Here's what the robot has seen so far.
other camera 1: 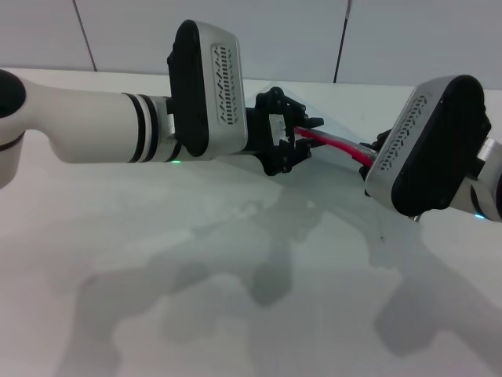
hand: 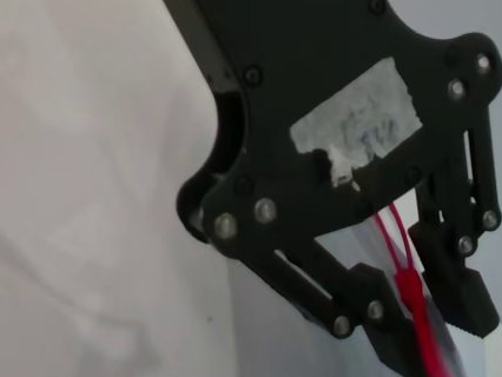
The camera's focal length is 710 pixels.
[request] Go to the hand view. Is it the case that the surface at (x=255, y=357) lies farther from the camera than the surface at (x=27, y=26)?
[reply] nope
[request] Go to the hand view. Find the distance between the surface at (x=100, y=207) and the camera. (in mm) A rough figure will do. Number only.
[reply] 325
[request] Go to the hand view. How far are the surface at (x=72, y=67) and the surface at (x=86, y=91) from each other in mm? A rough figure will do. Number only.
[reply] 16
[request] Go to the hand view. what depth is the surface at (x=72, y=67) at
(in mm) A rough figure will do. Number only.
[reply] 371
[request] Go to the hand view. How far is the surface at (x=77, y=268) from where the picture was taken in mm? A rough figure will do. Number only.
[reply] 300
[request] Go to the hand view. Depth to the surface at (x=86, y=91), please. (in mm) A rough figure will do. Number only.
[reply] 366
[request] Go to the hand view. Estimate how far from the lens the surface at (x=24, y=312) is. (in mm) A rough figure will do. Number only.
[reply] 277
